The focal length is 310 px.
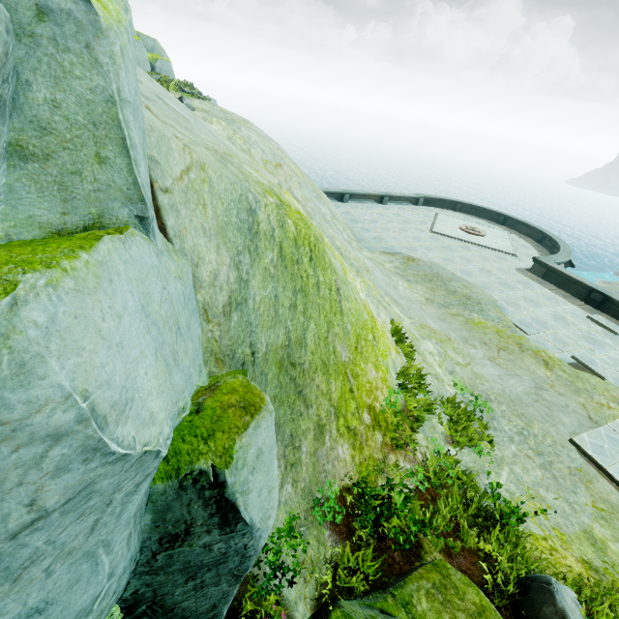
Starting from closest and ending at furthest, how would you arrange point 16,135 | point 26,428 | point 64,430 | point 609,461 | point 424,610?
point 26,428 < point 64,430 < point 16,135 < point 424,610 < point 609,461

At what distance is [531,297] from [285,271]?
16196mm

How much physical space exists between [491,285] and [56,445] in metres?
18.2

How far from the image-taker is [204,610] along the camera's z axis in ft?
10.9

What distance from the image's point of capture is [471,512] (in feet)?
16.9

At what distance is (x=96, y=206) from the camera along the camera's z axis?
2.06 m

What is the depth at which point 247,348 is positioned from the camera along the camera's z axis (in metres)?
4.06

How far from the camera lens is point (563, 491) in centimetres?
652

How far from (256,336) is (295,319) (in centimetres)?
62

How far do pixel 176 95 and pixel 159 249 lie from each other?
48.9 ft

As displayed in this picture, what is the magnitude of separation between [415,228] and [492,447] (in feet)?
57.6

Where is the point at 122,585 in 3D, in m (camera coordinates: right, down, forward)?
(-1.50, 2.21, 2.48)

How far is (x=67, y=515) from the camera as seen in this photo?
1555mm

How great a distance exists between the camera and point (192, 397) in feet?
10.0

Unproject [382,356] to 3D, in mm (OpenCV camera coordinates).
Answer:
(1470, 944, 6230)

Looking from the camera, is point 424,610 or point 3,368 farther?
point 424,610

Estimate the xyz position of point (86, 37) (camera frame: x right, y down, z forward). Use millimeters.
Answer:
(-1393, -1702, 1935)

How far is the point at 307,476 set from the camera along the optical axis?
461 centimetres

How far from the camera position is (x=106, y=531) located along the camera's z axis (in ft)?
6.33

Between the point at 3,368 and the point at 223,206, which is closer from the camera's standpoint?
the point at 3,368

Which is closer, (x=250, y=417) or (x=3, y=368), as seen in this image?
(x=3, y=368)

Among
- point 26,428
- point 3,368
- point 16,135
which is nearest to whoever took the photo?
point 3,368

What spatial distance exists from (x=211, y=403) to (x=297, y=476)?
258cm
